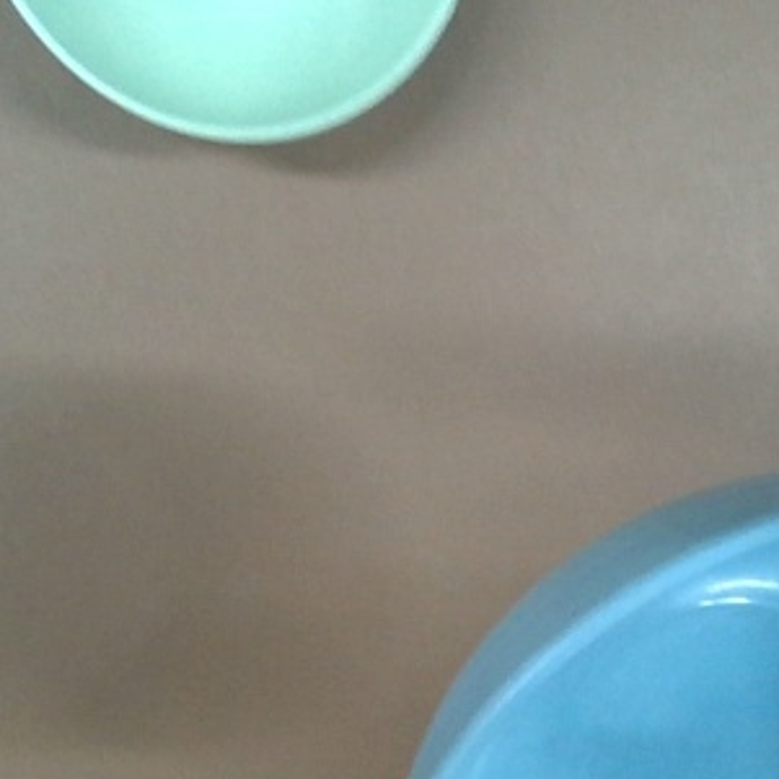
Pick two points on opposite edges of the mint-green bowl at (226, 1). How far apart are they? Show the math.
Actual size ≈ 11.5 cm
Edges: (27, 20), (449, 20)
Size in the image = 449 - 27 = 422 px
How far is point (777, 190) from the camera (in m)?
0.371
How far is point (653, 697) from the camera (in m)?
0.187
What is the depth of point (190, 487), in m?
0.362
